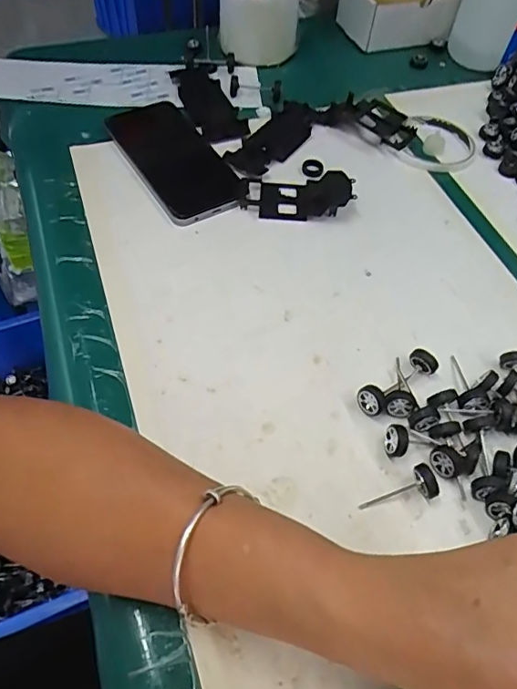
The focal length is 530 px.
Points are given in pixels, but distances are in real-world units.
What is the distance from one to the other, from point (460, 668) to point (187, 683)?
14.7 cm

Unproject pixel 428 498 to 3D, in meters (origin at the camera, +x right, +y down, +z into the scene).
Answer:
(0.101, 0.092, 0.319)

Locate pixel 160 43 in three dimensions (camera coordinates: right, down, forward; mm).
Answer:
(-111, -341, 586)

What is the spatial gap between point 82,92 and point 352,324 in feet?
1.283

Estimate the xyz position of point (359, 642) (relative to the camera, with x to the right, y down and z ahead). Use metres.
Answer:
(0.037, 0.108, 0.197)

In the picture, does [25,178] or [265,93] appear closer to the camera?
[25,178]

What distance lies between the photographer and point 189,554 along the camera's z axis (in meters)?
0.230

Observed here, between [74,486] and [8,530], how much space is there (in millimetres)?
42

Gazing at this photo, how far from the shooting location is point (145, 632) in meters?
0.278

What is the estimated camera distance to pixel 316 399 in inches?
14.12

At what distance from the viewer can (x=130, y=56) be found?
1.970 ft

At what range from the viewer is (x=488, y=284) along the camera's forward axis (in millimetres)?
428

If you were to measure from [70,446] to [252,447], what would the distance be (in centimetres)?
11.4

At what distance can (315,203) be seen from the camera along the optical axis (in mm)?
455

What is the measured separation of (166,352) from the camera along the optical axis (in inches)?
14.63

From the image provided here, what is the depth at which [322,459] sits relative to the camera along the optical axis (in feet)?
1.095

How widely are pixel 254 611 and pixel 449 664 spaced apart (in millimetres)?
77

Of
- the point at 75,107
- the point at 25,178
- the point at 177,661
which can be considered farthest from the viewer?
the point at 75,107

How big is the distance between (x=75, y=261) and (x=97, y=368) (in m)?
0.103

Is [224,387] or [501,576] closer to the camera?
[501,576]

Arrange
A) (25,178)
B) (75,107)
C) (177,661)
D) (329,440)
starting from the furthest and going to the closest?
(75,107) → (25,178) → (329,440) → (177,661)

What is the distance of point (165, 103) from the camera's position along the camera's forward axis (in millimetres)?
542
